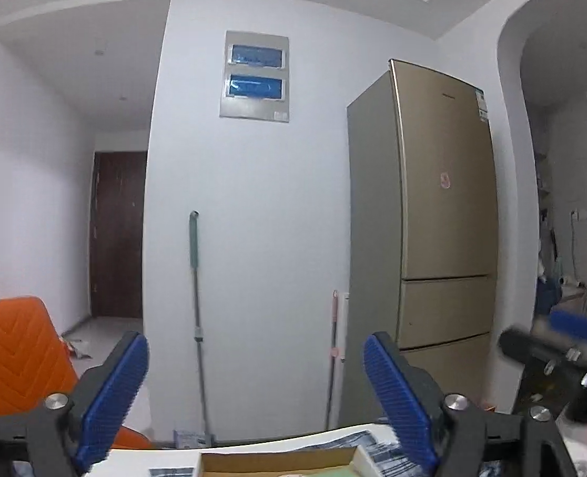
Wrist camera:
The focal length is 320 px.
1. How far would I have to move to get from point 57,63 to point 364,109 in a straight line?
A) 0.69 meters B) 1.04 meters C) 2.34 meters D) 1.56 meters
C) 2.34 meters
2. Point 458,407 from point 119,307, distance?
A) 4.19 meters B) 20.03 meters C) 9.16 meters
A) 4.19 meters
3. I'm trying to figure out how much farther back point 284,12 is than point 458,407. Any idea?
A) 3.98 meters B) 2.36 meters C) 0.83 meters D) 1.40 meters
D) 1.40 meters
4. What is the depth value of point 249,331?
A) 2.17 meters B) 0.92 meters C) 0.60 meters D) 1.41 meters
D) 1.41 meters
